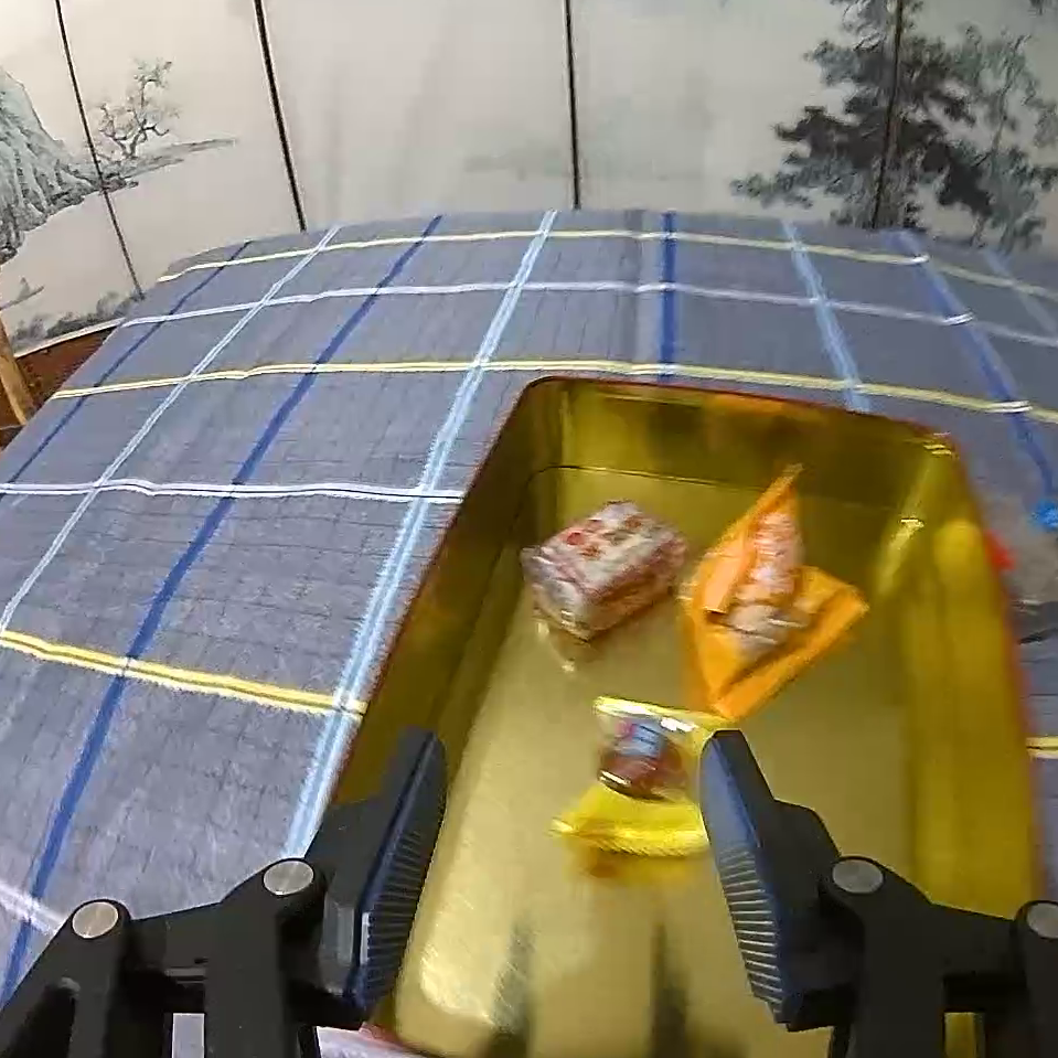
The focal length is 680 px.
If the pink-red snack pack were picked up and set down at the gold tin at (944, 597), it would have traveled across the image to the right.
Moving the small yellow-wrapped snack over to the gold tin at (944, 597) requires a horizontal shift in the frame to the right.
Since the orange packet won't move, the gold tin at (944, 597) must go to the left in the image to meet it.
